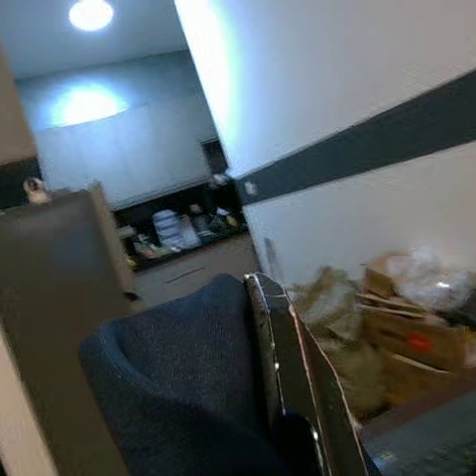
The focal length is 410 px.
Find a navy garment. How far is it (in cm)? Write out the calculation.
Pixel: (170, 371)
Endpoints: (100, 407), (257, 373)
Size in pixels = √((257 − 100)² + (407 − 373)²) = 161 px
True size ≈ 3.0 cm
Depth = focal length × true size ÷ size in pixels = 410 × 3.0 ÷ 161 = 7.6 cm
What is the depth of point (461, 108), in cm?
90.5
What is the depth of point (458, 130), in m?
0.927
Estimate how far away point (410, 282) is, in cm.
112.2
